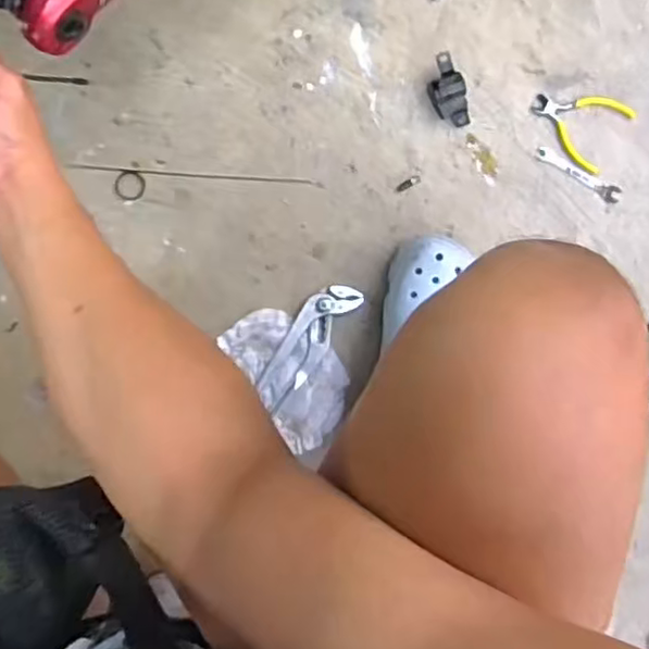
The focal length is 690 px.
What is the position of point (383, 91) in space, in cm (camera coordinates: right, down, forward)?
(7.2, -27.9, 81.7)

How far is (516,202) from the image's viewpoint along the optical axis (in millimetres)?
808

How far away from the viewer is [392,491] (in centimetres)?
31.0

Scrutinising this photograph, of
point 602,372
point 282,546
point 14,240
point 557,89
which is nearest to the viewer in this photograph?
point 602,372

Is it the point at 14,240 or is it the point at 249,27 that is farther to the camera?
the point at 249,27

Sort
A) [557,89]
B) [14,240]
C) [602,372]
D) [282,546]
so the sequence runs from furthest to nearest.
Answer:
[557,89]
[14,240]
[282,546]
[602,372]

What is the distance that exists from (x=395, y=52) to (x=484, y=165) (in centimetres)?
17.2

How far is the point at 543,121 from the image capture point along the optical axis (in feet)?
2.661

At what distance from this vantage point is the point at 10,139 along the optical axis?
19.40 inches

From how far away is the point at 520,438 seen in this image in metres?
0.276

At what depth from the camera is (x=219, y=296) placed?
0.814 m

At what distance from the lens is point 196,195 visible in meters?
0.821

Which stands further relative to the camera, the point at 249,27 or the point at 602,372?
the point at 249,27

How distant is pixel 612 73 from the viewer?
2.669 ft

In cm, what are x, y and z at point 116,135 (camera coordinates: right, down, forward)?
(-23.7, -21.9, 81.4)

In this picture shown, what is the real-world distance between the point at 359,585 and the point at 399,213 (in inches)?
23.39

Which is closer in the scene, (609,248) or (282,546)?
(282,546)

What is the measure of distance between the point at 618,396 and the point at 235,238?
610 millimetres

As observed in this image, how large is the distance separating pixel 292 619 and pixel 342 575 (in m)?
0.027

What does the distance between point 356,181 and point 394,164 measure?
51mm

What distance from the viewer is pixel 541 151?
2.658ft

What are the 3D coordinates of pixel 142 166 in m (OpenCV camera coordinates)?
(-0.207, -0.183, 0.814)

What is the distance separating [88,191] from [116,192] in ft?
0.111
